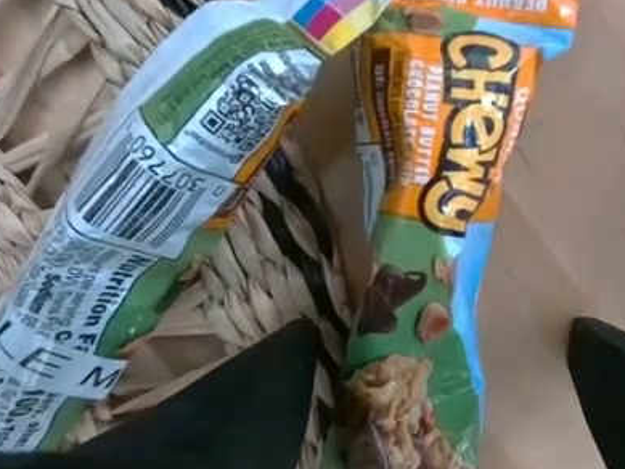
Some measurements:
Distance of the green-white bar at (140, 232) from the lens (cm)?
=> 9.0cm
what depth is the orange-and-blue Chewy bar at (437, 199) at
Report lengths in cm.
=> 8.3cm
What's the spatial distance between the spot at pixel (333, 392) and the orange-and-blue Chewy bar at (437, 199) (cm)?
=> 5.2cm
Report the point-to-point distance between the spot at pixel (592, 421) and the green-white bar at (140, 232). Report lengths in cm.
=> 8.6cm
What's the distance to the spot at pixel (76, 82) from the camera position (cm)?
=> 11.9cm
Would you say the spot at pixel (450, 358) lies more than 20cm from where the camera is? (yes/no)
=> no
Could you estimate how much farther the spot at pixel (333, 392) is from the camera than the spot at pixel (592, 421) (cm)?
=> 2.4cm
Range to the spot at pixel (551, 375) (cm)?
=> 10.6cm
